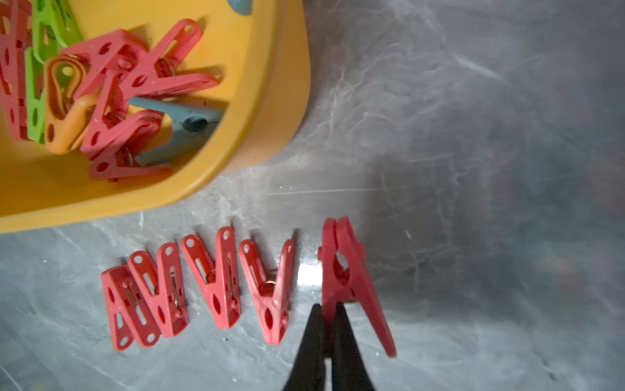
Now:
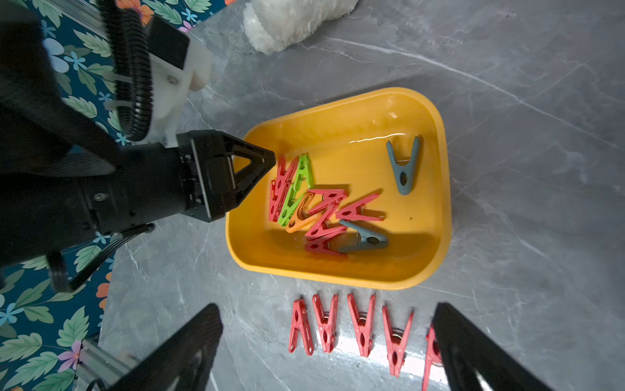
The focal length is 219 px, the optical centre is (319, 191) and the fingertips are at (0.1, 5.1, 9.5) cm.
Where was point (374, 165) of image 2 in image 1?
out of view
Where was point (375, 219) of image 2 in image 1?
[199, 81]
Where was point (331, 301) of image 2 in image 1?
[160, 257]
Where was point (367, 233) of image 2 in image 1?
[182, 112]
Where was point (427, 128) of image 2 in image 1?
out of view
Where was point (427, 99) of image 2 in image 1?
out of view
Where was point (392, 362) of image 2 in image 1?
[266, 325]
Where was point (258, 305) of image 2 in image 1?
[64, 291]
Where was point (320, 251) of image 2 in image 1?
[117, 174]
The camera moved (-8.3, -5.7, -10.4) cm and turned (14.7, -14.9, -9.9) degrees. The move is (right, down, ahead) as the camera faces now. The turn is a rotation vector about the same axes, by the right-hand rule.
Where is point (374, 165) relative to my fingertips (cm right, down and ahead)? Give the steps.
In image 1: out of view, so can't triangulate
Estimated depth ≈ 25.7 cm
Right of the camera ≈ 6.4 cm
Down from the camera ≈ -2.8 cm
From the fingertips = (right, down, depth) − fingertips = (6.4, -2.8, 25.7) − (0.1, 5.1, 9.5) = (6.3, -7.9, 16.2) cm
Between the fingers? no
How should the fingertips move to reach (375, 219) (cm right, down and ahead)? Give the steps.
In image 1: (199, 81)
Lens distortion: small
Corrected for the turn = (199, 81) rotated by (-14.7, 14.9, 9.9) degrees = (284, 140)
Shift in x = 284 − 375 = -91 px
Pixels from centre = 284 − 319 = -35 px
Depth = (focal length × move right − pixels from centre × move ahead) / shift = (219 × (-8.3) − (-35) × (-10.4)) / (-91) = (-1817.7 − 364) / (-91) = -2181.7 / (-91) = 24.0 cm
Right of the camera ≈ 6.1 cm
Down from the camera ≈ 2.9 cm
From the fingertips = (right, down, depth) − fingertips = (6.1, 2.9, 24.0) − (0.1, 5.1, 9.5) = (6.0, -2.2, 14.5) cm
Between the fingers? no
